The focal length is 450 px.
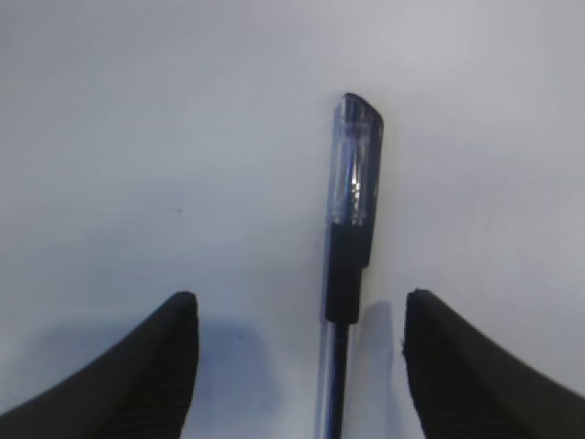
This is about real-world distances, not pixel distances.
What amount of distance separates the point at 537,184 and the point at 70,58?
0.147m

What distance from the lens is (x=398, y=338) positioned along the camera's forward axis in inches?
5.50

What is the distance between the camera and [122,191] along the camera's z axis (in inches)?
5.47

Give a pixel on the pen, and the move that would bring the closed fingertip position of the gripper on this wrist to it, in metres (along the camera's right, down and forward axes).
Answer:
(346, 274), offset (0.014, -0.011, 0.014)

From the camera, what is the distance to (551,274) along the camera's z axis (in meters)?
0.138

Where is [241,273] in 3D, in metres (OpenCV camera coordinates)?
(-0.016, 0.021, 0.139)

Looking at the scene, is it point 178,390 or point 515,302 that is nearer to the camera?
point 178,390

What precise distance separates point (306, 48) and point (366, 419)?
0.116 m

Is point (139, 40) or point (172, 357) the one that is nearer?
point (172, 357)

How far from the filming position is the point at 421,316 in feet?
0.342

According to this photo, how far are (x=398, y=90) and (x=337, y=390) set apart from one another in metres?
0.094

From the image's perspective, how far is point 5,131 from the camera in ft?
0.455

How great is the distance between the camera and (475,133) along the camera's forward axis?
13.7 centimetres

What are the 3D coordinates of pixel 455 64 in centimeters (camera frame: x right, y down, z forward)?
(4.9, -4.2, 13.7)

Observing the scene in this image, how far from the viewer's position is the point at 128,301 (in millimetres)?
140

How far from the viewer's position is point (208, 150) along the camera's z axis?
0.138m

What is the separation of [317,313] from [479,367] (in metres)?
0.064
